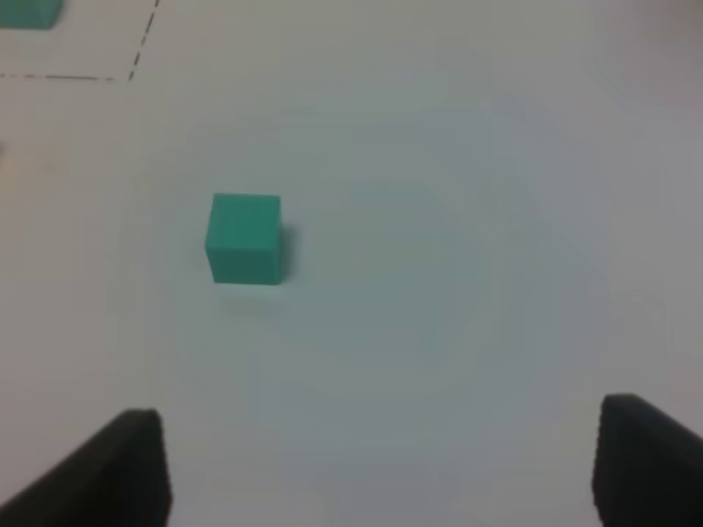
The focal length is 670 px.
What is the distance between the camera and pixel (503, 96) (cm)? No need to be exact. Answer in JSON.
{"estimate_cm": 52}

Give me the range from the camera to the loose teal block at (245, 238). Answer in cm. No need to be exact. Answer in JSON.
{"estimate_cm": 38}

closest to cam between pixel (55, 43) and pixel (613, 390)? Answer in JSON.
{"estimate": "pixel (613, 390)"}

